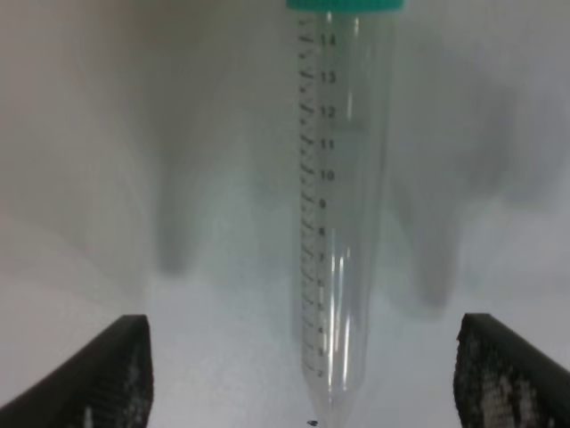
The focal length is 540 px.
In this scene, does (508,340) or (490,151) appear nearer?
(508,340)

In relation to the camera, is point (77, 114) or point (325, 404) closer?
point (77, 114)

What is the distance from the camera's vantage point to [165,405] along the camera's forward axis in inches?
6.13

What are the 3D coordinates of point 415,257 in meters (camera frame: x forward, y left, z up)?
(0.138, -0.033, -0.011)

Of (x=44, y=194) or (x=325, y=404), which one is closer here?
(x=44, y=194)

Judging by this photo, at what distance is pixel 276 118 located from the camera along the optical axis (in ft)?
0.41

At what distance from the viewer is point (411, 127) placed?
0.410 feet

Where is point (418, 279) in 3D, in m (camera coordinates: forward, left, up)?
(0.140, -0.034, -0.017)

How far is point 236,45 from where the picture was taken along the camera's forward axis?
11.7 cm

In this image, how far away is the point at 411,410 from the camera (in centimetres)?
15.7

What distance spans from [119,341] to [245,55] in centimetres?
6.4

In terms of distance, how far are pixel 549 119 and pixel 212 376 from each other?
4.26 inches

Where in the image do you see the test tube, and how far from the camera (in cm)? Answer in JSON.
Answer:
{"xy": [343, 224], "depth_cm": 13.4}

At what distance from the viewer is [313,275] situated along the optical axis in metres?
0.14

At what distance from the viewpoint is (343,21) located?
0.378 feet

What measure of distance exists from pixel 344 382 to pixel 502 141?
0.08 metres

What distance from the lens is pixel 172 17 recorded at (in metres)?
0.12

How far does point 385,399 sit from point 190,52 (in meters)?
0.11
